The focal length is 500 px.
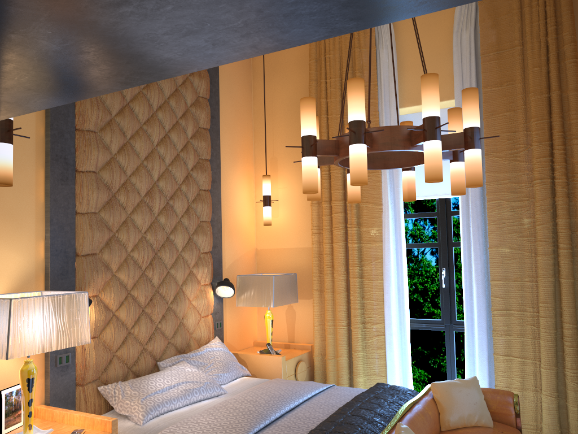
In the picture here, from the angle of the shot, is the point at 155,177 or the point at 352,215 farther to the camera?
the point at 352,215

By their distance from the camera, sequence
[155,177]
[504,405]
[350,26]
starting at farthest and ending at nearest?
[155,177]
[504,405]
[350,26]

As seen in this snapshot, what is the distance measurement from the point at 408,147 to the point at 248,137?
3.17 meters

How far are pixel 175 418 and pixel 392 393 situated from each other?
1537 mm

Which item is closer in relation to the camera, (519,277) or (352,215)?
(519,277)

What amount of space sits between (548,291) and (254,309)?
290 cm

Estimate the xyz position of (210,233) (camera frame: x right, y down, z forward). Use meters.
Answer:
(-0.74, 0.06, 4.69)

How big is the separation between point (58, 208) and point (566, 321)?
3.86 m

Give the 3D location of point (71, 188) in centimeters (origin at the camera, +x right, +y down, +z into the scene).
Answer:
(-149, -27, 343)

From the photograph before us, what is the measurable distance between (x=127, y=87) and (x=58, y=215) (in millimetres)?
2168

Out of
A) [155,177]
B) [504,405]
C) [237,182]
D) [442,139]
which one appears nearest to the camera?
[442,139]

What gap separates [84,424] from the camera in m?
2.94

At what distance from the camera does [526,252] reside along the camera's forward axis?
4148 millimetres

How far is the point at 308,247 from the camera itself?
5.26 meters

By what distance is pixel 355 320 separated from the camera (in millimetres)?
4753

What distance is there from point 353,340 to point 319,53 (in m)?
2.88

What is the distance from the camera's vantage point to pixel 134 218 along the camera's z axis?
389cm

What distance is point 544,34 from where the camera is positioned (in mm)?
4095

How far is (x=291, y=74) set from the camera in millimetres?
5441

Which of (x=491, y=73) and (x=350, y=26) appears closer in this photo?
(x=350, y=26)

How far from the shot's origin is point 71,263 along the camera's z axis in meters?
3.40

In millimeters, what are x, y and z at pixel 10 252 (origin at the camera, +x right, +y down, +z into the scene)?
(-1717, 153, 3084)

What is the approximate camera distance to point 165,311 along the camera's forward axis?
13.7 ft
